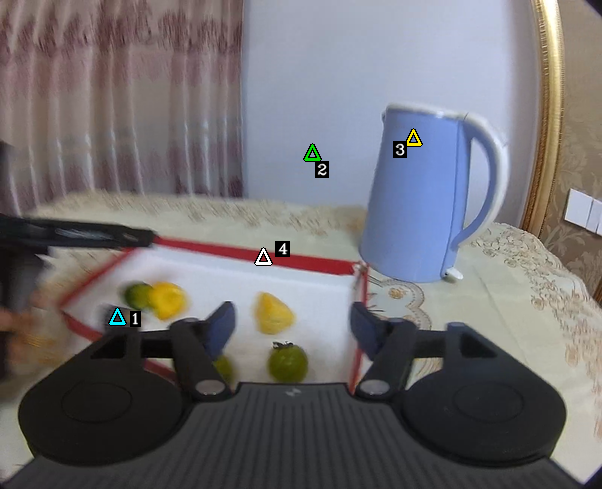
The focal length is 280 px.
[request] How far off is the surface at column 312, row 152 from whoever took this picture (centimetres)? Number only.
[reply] 114.0
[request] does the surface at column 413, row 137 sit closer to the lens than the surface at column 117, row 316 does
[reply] nope
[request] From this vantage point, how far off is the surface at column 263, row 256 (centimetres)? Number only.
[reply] 35.3
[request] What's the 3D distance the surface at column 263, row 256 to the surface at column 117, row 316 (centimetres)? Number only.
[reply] 19.2
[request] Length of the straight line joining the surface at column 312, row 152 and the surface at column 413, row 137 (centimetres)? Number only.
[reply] 86.9
